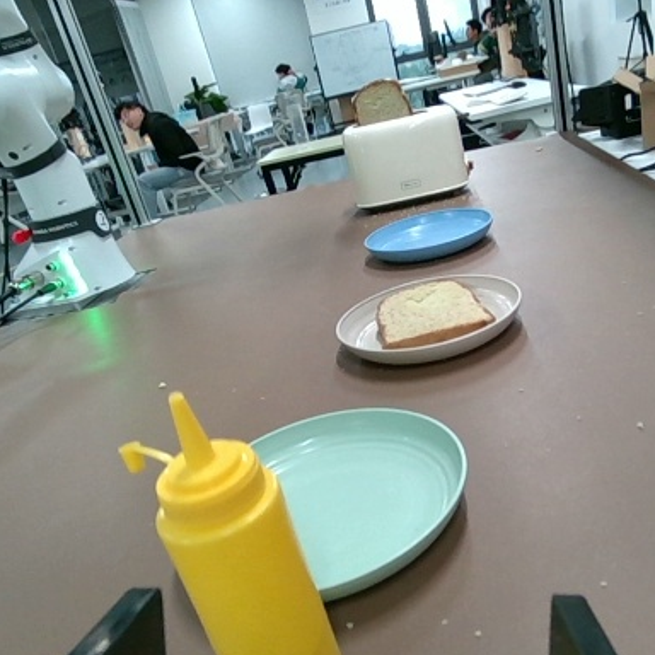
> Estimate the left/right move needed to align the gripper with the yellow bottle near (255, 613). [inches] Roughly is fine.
2 in to the left.
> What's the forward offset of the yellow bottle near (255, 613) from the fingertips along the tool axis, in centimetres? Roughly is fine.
8 cm.
